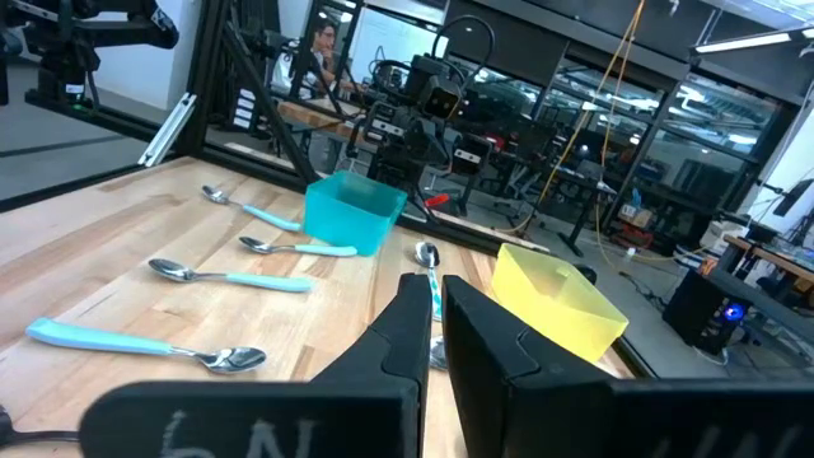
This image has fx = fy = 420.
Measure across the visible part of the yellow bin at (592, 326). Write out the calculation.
Real span ≈ 18.7 cm
Opposite edges: (499, 258), (613, 341)
Span in the image = √((613 − 499)² + (341 − 258)²) = 141 px
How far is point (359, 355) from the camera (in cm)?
6.6
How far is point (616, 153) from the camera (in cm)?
448.0
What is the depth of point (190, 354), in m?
0.310
